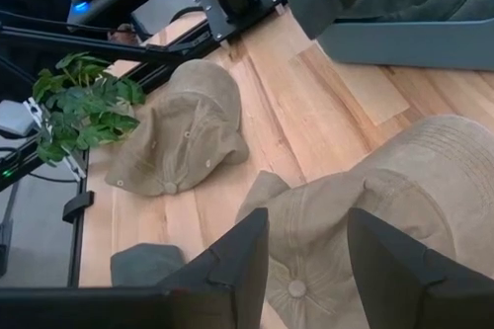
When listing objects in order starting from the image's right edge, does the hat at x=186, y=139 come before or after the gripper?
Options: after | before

after

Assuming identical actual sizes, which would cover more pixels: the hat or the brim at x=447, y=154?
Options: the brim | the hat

the brim

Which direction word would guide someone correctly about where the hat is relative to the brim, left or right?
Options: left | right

left

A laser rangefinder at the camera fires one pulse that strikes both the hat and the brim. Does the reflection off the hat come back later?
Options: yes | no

yes

